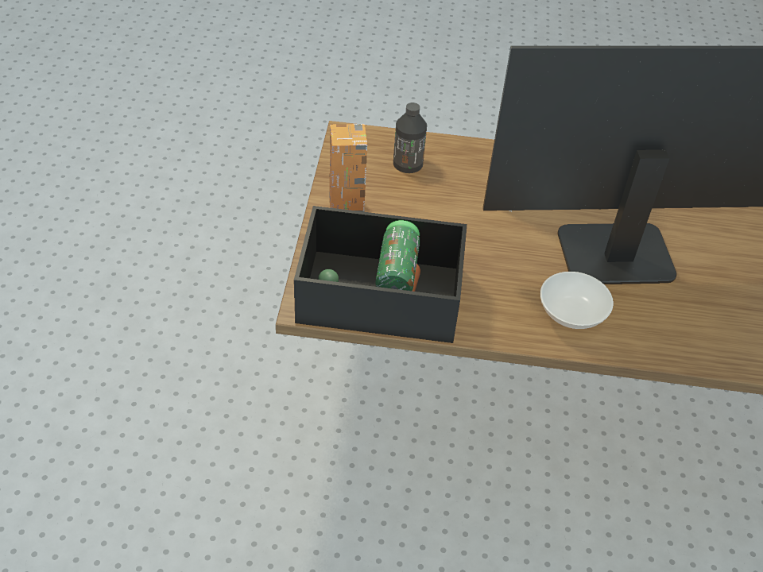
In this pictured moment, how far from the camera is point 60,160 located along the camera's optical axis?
3072 mm

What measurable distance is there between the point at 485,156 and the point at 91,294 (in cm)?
124.2

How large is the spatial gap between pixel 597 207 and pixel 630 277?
16.5 centimetres

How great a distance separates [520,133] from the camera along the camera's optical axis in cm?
168.0

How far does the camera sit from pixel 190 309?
2.663 m

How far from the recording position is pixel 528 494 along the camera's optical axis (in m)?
2.308

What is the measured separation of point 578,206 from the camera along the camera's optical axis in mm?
1823

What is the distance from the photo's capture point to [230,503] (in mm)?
2252

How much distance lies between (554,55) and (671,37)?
8.024ft

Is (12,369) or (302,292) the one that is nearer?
(302,292)

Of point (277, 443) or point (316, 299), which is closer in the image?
point (316, 299)

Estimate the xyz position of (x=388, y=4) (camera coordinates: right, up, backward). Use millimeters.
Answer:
(28, 1151, -3831)

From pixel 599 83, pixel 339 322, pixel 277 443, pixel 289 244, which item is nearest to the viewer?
pixel 599 83

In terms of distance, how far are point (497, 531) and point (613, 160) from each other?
0.967 m

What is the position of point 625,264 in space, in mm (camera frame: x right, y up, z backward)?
(497, 44, -1906)

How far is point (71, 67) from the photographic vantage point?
342.6cm

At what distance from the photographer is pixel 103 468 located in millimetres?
2300
